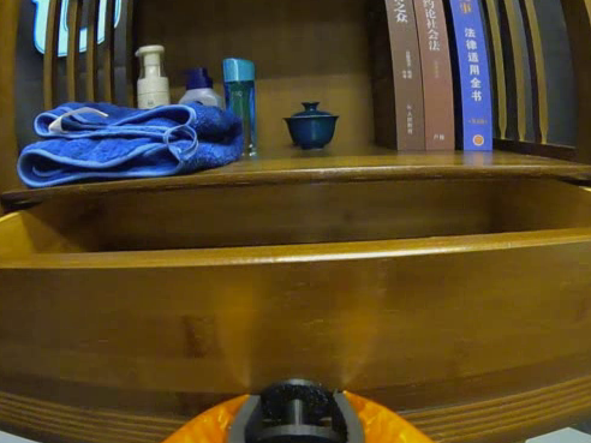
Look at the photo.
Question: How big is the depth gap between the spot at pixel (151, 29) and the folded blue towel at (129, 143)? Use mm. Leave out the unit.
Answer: 270

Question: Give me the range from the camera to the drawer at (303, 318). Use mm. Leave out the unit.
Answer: 127

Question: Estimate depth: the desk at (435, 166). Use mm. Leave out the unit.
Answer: 262

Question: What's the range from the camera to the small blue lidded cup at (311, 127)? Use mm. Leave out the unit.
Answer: 483

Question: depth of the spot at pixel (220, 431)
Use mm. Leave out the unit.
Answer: 106

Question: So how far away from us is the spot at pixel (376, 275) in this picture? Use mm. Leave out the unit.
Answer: 123

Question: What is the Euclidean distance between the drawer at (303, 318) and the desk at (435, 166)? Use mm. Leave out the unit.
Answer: 185

